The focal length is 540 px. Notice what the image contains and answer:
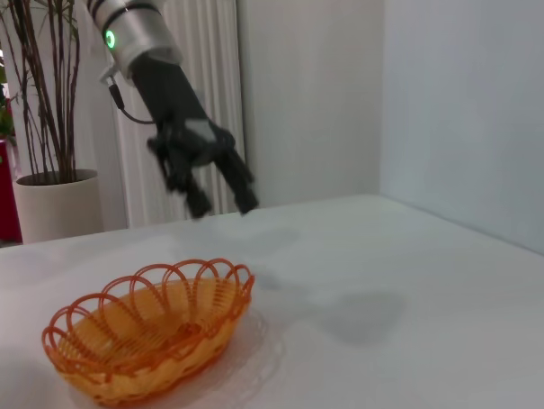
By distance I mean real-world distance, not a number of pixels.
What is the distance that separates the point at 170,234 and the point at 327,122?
2.356 feet

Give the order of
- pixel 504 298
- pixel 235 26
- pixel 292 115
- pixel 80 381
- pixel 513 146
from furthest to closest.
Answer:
pixel 235 26 → pixel 292 115 → pixel 513 146 → pixel 504 298 → pixel 80 381

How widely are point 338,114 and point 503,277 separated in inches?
31.85

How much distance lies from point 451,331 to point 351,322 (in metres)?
0.078

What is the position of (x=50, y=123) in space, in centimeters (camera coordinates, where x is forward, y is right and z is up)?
(191.9, -77.3, 28.1)

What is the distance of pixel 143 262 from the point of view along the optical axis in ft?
2.001

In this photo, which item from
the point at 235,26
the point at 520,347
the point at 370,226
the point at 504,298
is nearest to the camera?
the point at 520,347

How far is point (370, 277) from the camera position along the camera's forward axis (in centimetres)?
53.5

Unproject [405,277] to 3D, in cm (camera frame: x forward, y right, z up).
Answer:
(53.1, 13.0, -7.0)

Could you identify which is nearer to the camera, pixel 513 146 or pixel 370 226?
pixel 513 146

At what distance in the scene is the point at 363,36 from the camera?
113.3 centimetres

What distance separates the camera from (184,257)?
62.0cm

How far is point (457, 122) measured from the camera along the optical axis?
26.21 inches

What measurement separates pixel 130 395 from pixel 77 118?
6.102 feet

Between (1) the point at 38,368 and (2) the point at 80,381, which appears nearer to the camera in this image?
(2) the point at 80,381

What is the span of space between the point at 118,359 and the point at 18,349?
9.6 cm

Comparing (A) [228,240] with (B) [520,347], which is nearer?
(B) [520,347]

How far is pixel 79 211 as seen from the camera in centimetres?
184.2

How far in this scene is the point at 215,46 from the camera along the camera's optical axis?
70.27 inches

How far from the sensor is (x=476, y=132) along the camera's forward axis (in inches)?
25.09

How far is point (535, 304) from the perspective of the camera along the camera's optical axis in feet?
1.516

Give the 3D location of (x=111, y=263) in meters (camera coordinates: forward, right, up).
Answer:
(0.612, -0.179, -0.066)

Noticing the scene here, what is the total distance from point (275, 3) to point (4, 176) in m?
1.587
